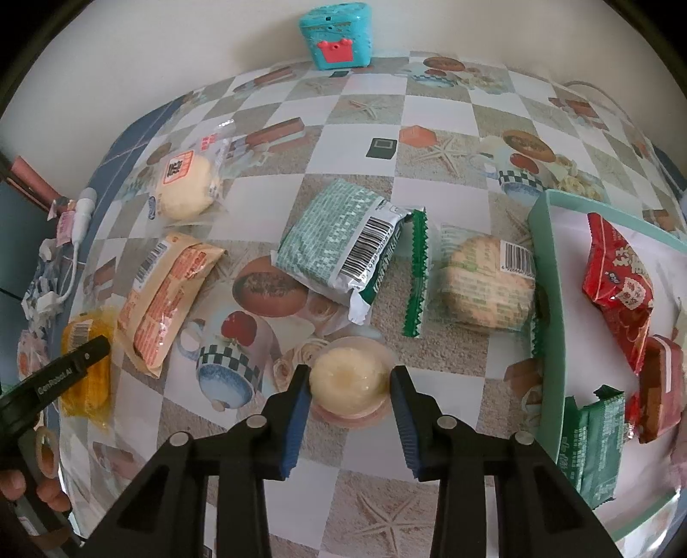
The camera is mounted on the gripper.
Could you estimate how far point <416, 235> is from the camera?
13.4 cm.
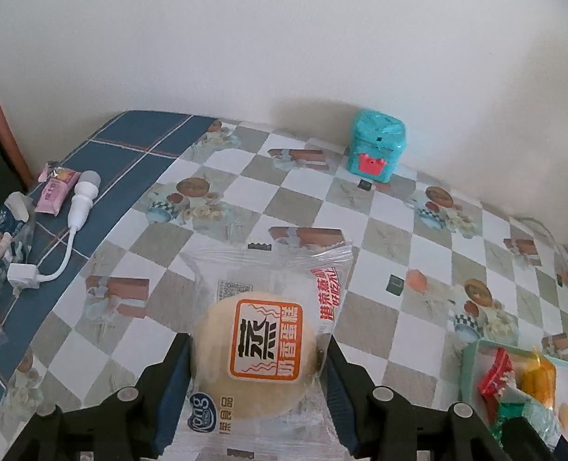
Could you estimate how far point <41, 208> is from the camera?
34.1 cm.
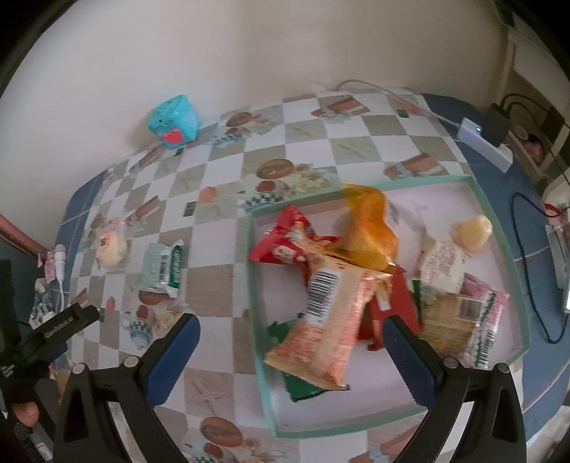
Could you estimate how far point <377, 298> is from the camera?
17.6 cm.
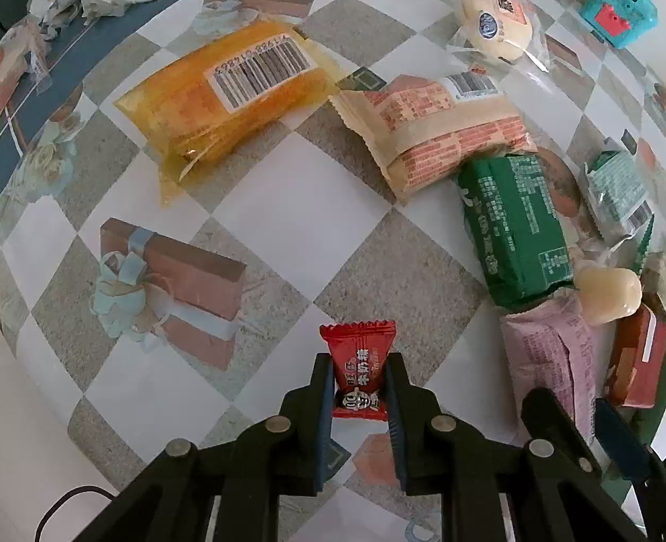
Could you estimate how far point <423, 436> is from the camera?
7.3 cm.
